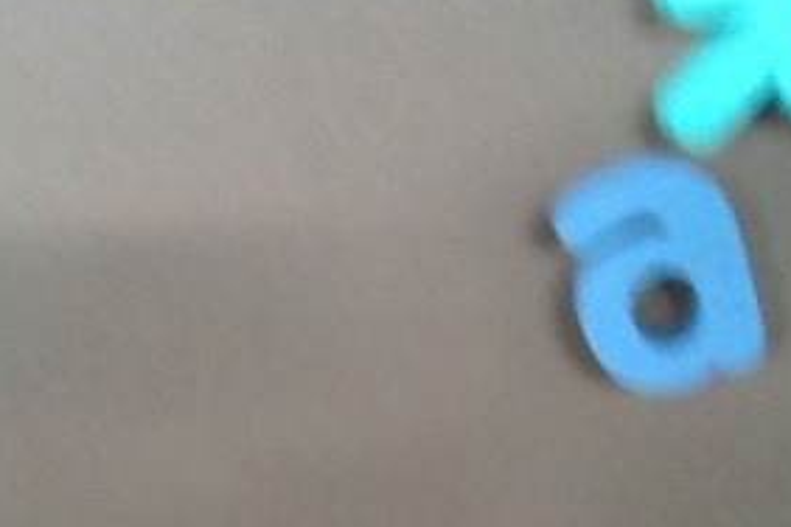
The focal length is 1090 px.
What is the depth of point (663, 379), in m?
0.159
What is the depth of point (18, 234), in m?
0.174
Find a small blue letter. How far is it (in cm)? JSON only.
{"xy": [649, 225], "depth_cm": 15.2}
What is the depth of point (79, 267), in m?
0.175
